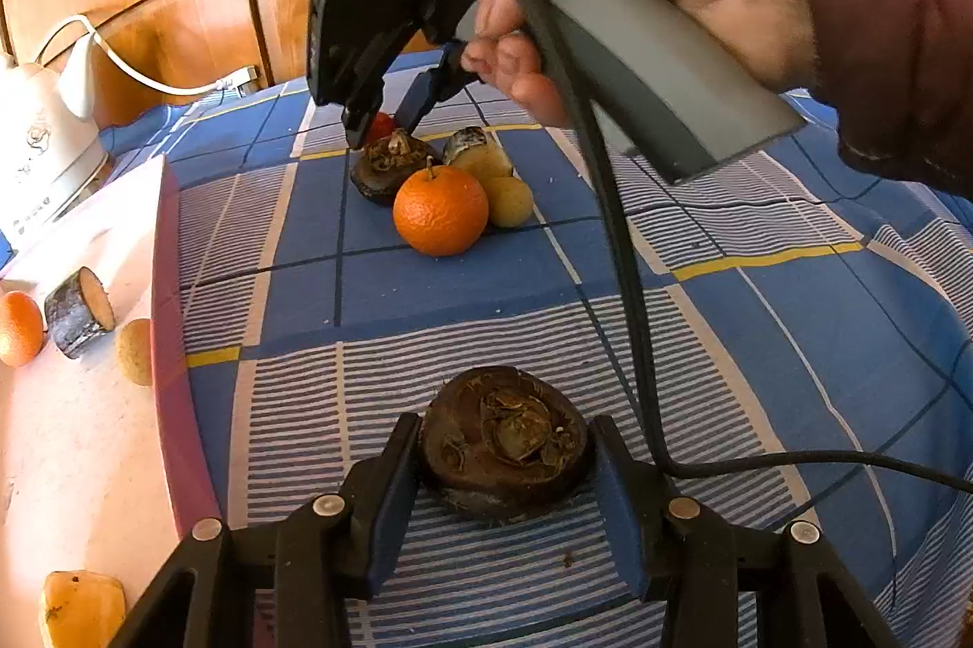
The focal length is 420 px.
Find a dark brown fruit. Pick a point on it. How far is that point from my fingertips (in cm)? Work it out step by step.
Where the fingertips would meet: pixel (503, 424), depth ≈ 13.1 cm
Dark brown fruit: pixel (505, 444), depth ≈ 9.8 cm
Forward = object depth − fingertip depth = 9.8 − 13.1 = -3.3 cm
Right of the fingertips ≈ 0.1 cm
Down from the fingertips ≈ -0.4 cm
Straight-line distance = √(forward² + right² + down²) = √((-3.3)² + 0.1² + (-0.4)²) = 3.3 cm
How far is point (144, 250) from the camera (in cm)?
17.5
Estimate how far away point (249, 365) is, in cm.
13.7
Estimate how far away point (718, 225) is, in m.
0.200
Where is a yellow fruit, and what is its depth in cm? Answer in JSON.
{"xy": [509, 196], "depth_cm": 18.1}
